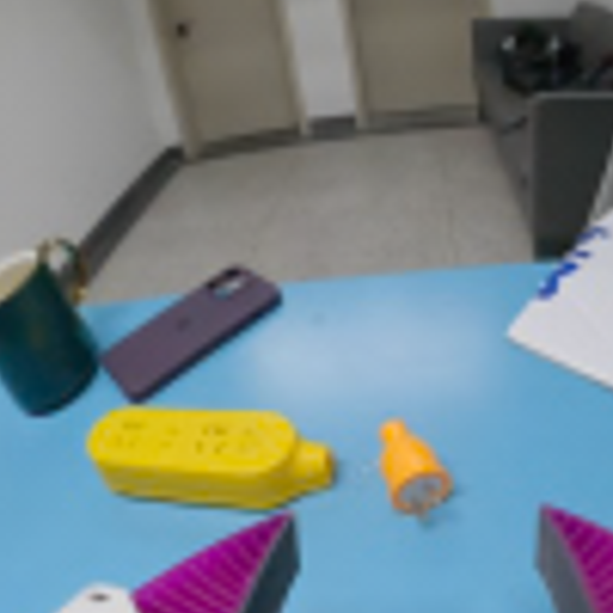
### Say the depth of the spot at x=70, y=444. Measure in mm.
398 mm

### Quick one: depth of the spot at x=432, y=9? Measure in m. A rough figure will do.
2.97 m

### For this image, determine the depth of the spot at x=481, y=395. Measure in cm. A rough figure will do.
35 cm

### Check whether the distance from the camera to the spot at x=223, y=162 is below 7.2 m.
yes

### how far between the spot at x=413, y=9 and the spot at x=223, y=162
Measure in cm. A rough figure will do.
157 cm

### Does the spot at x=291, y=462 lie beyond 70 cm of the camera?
no

